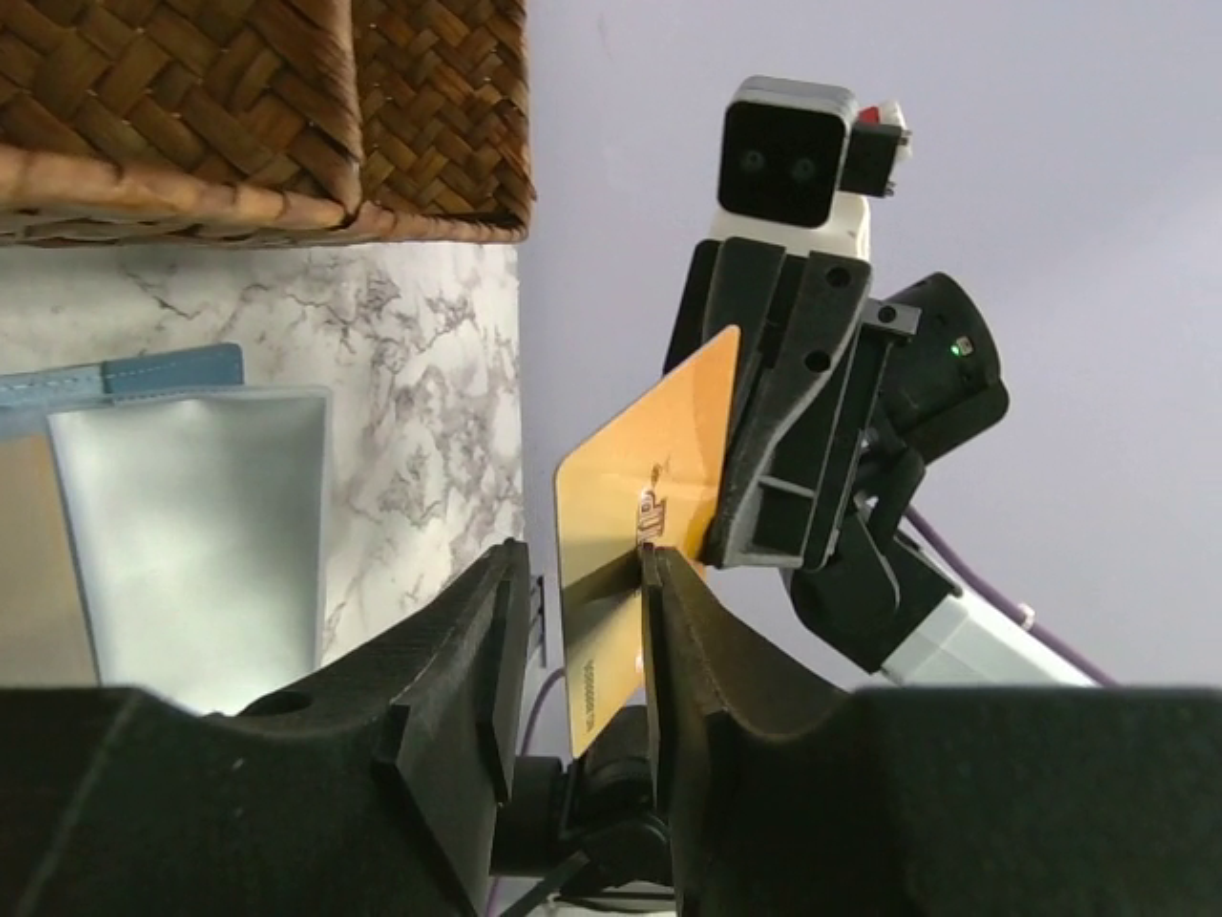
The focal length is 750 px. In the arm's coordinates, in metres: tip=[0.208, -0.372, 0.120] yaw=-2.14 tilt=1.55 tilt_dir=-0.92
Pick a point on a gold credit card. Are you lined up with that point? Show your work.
Gold credit card: pixel (642, 482)
Spot straight below the gripper: (120, 567)
Offset right in the picture ≈ -0.011 m (measured parallel to the ground, though from here the point appears right of the landing spot)
Offset up in the picture ≈ 0.013 m
Picture right, in the arm's axes = (cos(yaw), sin(yaw)) = (cos(-2.14), sin(-2.14)) = (-0.539, -0.842)
Picture up, in the arm's axes = (-sin(yaw), cos(yaw)) = (0.842, -0.539)
Move = offset right × picture right + offset up × picture up = -0.011 × (-0.539, -0.842) + 0.013 × (0.842, -0.539) = (0.017, 0.002) m
Goal = tip + move = (0.208, -0.372) + (0.017, 0.002) = (0.225, -0.370) m
Distance to move = √(0.017² + 0.002²) = 0.017 m
Lined up (within 0.02 m)? 0.017 < 0.02, so yes
